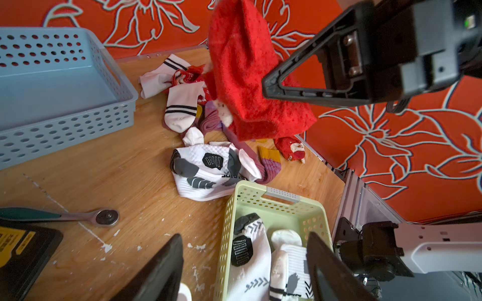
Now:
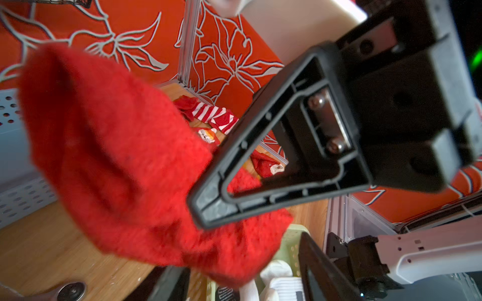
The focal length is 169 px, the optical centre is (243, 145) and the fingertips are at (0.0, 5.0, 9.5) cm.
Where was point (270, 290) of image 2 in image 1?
[281, 252]
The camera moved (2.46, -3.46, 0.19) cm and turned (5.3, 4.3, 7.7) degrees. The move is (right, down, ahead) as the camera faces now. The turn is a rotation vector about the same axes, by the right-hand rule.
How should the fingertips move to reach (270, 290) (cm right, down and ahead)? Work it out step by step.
Same point in image 1: (281, 252)
Lens distortion: small, but non-square pixels can throw off triangulation
Depth ≈ 28.2 cm
Right of the camera ≈ 4.5 cm
Down from the camera ≈ 22.7 cm
From the fingertips = (right, down, depth) − fingertips = (4.5, 22.7, 28.2) − (0.0, 5.0, 9.5) = (4.5, 17.7, 18.7) cm
If I closed now, would that point be between the fingertips? no
